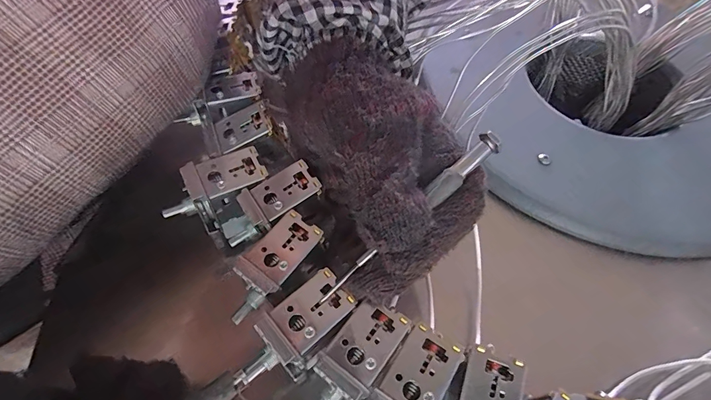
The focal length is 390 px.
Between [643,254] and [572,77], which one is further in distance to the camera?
[572,77]

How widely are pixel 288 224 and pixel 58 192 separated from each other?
0.335ft

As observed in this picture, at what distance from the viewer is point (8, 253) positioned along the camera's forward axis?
6.63 inches

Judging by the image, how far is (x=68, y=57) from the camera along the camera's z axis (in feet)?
0.523

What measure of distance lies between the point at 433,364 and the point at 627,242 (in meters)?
0.172

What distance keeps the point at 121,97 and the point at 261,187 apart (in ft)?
0.242

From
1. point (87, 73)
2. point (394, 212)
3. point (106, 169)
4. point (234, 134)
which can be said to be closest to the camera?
point (394, 212)

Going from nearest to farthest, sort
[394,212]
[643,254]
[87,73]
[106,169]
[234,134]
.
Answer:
[394,212] < [87,73] < [106,169] < [234,134] < [643,254]

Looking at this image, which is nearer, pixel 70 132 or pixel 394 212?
pixel 394 212

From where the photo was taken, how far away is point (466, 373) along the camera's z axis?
15.0cm

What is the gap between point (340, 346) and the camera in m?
0.153

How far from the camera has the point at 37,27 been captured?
152 millimetres

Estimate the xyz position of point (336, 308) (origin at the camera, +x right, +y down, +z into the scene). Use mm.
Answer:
(-8, 45, 161)

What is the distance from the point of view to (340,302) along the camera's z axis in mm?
162

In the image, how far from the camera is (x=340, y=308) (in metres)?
0.161

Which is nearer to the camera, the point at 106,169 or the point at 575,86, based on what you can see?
the point at 106,169

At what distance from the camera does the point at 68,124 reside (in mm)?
164

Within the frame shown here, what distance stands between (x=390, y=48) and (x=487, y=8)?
7.5cm

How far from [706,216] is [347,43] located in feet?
0.842

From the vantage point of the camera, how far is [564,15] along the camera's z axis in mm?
320

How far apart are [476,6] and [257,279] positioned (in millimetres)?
212

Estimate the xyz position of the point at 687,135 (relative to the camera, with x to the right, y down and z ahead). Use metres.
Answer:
(0.251, -0.049, 0.291)

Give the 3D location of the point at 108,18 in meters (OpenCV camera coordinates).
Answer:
(-0.105, -0.078, 0.165)
